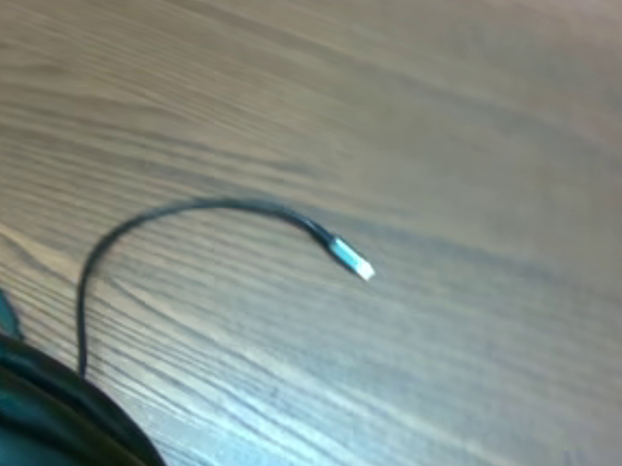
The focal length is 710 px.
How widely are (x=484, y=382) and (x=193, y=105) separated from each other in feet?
0.82

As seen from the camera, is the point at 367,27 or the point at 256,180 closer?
the point at 256,180

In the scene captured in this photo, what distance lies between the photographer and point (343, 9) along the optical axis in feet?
1.68

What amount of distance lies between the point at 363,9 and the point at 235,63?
0.334 ft

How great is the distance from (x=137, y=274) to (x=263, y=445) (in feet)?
0.41

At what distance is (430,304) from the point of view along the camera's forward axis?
16.85 inches

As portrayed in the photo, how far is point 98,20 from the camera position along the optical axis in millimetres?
487

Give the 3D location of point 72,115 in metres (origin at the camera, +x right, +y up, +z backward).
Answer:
(-0.159, 0.078, -0.454)

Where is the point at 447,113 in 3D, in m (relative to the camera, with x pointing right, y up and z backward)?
(0.087, 0.078, -0.484)

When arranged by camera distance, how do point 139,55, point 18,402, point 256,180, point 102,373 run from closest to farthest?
1. point 18,402
2. point 102,373
3. point 256,180
4. point 139,55

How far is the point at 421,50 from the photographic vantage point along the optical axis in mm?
502

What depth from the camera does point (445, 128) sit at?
479mm

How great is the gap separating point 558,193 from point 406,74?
4.90 inches

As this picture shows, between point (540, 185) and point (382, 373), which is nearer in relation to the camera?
point (382, 373)

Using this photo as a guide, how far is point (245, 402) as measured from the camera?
39.2 centimetres

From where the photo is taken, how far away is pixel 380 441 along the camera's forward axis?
39.3cm

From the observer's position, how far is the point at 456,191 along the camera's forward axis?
0.46 m

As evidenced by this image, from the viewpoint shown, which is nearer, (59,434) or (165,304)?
(59,434)

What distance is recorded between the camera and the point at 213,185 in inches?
17.48

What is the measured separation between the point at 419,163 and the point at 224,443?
214 millimetres

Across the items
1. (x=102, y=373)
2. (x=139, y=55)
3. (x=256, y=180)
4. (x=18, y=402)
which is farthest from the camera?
(x=139, y=55)

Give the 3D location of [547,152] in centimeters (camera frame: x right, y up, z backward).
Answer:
(14.9, 5.1, -47.9)

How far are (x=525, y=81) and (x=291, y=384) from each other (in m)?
0.26
